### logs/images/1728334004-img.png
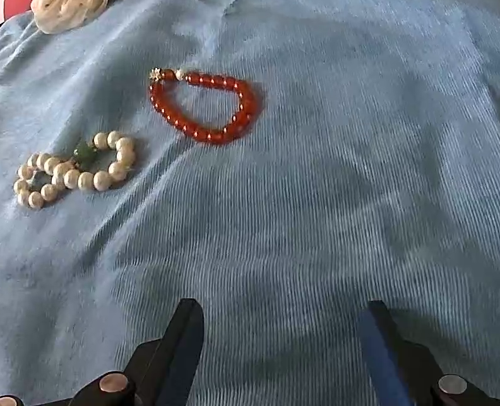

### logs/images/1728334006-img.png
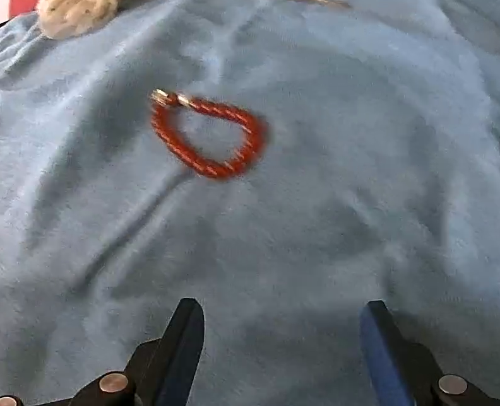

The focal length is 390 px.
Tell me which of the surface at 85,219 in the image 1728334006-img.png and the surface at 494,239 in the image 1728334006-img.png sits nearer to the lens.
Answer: the surface at 494,239 in the image 1728334006-img.png
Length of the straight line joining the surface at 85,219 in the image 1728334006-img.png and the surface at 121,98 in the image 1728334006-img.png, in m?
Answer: 0.080m
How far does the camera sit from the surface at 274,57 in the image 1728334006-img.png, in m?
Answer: 0.217m
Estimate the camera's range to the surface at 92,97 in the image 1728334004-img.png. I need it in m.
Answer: 0.218m
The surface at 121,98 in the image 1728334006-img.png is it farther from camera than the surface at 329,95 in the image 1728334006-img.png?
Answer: yep
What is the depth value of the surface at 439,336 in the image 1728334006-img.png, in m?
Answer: 0.113m
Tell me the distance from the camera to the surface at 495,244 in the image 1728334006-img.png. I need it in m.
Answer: 0.123m
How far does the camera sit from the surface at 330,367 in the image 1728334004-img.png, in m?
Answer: 0.113m
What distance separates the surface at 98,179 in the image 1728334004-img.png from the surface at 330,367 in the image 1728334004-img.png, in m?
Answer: 0.141m
